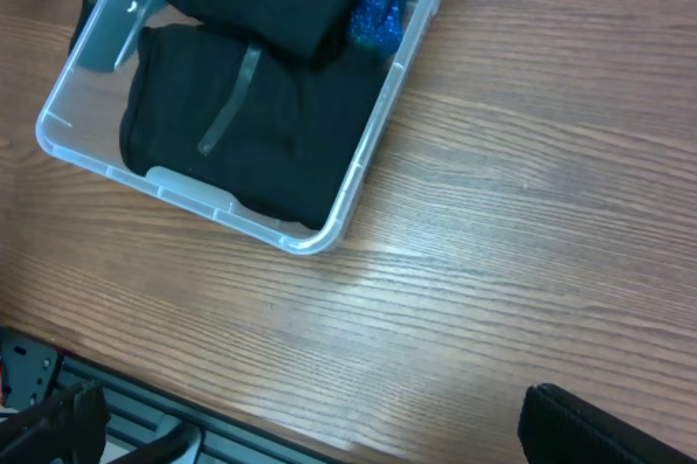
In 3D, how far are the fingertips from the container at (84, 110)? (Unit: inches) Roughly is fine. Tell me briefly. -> The gap is 16 inches.
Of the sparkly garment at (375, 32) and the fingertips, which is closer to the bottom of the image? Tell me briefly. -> The fingertips are nearer the bottom of the image than the sparkly garment at (375, 32).
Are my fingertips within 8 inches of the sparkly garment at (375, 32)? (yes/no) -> no
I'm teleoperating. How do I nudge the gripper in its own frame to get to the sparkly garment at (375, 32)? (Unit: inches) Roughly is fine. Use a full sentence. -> It's 2 inches to the right, 3 inches up and 14 inches forward in the gripper's frame.
